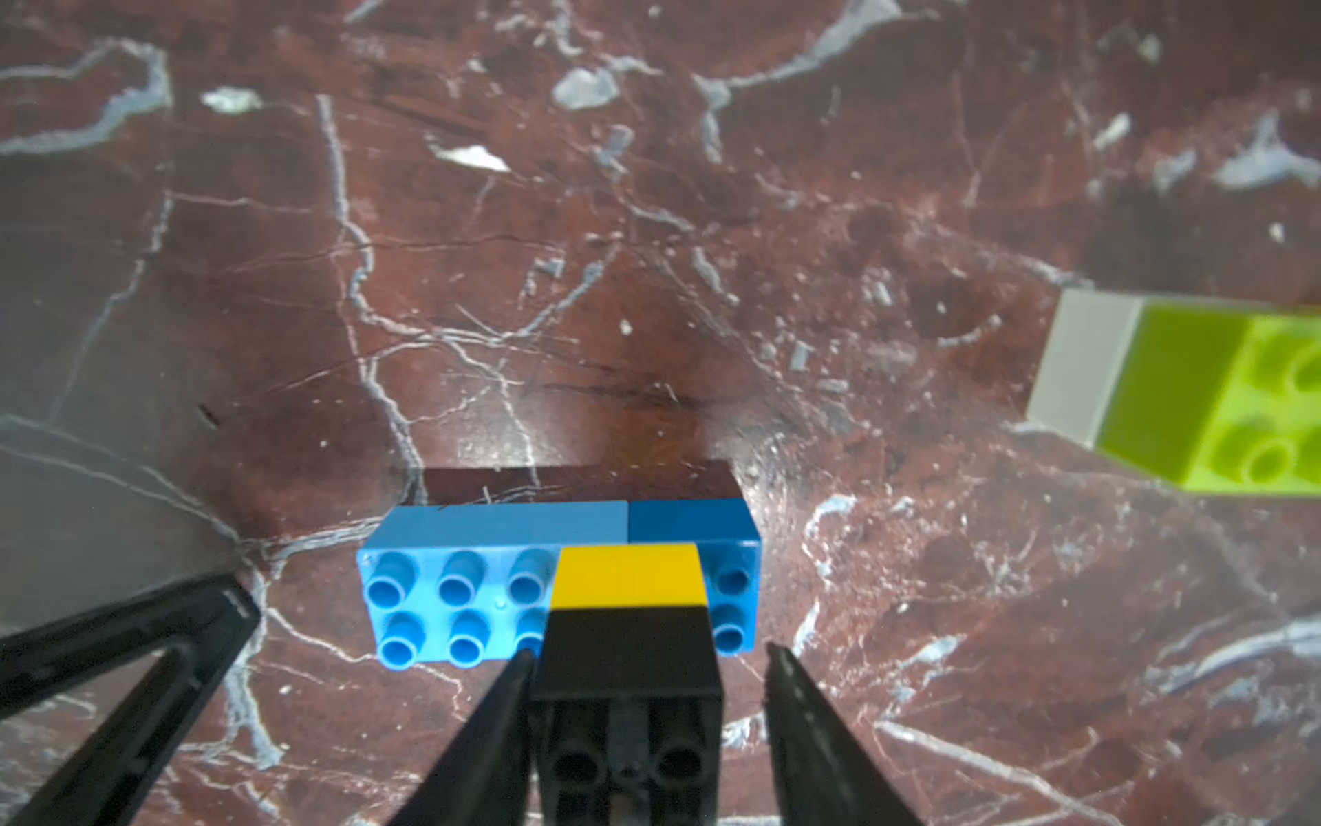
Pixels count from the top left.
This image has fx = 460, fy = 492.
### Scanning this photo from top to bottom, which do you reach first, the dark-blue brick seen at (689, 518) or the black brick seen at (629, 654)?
The dark-blue brick.

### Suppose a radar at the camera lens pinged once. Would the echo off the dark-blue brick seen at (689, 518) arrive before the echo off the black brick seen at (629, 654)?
No.

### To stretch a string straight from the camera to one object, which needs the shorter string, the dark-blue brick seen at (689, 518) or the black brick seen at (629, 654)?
The black brick.

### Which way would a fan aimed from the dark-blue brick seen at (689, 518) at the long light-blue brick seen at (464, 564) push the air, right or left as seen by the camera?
Left.

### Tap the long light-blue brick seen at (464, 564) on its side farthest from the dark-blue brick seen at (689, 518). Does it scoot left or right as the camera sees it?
Right.

